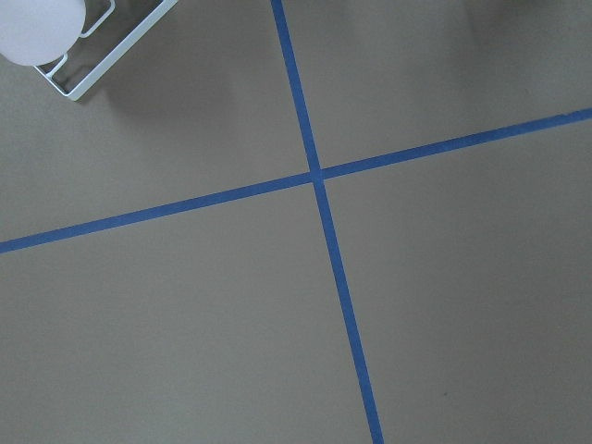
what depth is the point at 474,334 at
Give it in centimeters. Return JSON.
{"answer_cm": 38.6}
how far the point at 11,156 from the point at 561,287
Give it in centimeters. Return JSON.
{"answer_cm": 51.8}
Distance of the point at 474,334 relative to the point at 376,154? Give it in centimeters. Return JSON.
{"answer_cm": 18.4}
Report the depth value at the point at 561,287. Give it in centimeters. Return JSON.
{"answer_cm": 38.5}
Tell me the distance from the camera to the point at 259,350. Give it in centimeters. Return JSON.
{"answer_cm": 39.0}
